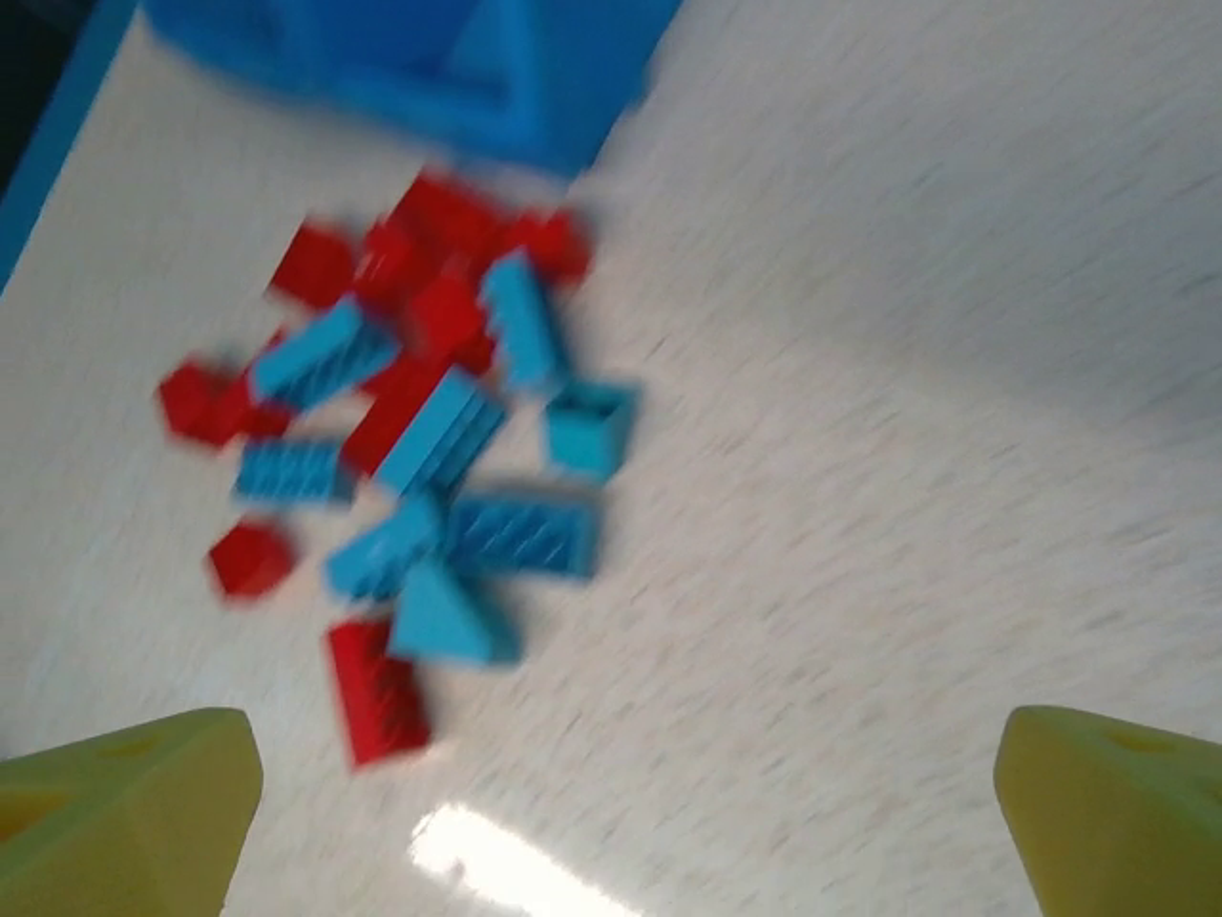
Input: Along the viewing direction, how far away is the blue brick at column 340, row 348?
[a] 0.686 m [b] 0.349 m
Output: b
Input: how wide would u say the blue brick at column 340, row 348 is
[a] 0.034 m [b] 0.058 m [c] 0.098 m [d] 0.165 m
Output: a
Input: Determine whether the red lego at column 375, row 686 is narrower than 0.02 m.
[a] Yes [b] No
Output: b
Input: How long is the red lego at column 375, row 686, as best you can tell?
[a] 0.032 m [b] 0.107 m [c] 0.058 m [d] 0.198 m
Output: c
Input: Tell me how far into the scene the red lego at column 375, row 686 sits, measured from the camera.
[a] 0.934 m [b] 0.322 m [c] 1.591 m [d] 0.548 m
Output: b
